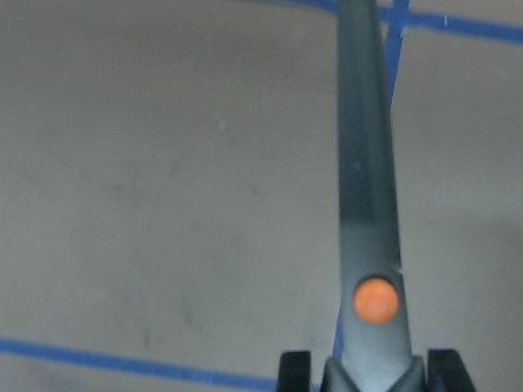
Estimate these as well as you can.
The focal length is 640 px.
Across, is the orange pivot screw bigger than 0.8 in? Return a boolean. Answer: false
